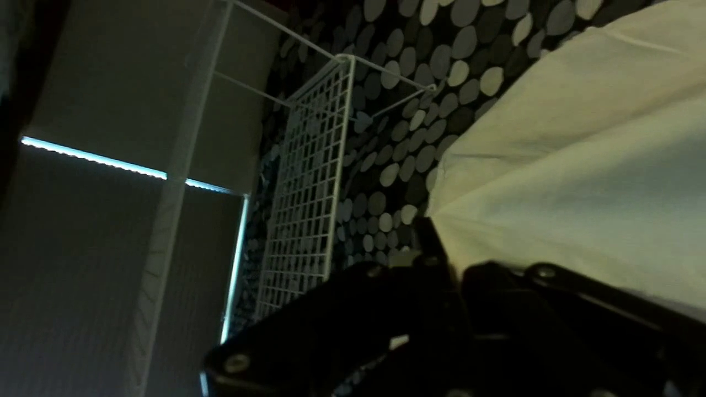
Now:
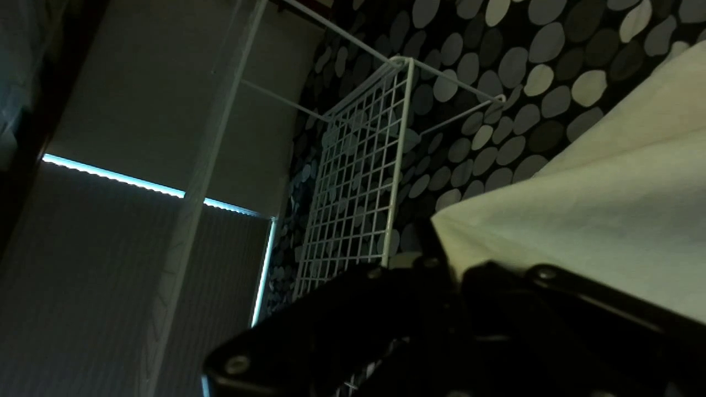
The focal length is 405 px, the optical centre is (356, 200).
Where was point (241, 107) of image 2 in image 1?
[211, 91]
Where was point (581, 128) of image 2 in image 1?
[481, 113]
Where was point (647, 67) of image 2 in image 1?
[525, 67]
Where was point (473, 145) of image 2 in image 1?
[410, 127]
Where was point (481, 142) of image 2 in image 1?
[416, 124]
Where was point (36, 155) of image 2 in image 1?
[15, 138]
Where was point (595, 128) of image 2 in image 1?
[486, 114]
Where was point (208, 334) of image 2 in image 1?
[188, 302]
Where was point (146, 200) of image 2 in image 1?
[124, 180]
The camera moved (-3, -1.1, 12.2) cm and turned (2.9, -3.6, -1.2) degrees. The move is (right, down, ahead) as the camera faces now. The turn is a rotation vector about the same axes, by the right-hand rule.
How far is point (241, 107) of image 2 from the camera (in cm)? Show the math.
Match in image 1: (211, 91)
Lens distortion: small
Without the rotation = (211, 91) rotated by (-2.9, 3.6, 1.2) degrees = (243, 112)
Shift in y = 112 - 107 = 5 px, too small to triangulate
Depth by eye ~ 140.8 cm
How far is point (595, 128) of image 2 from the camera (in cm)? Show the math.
Match in image 1: (486, 114)
Lens distortion: small
Without the rotation = (486, 114) rotated by (-2.9, 3.6, 1.2) degrees = (515, 137)
Shift in x = 515 - 595 = -80 px
Pixels from centre = 515 - 356 = 159 px
Depth = (focal length * move right - pixels from centre * move ahead) / shift = (405 * (-3) - 159 * 12.2) / (-80) = (-1215 - 1939.8) / (-80) = -3154.8 / (-80) = 39.4 cm
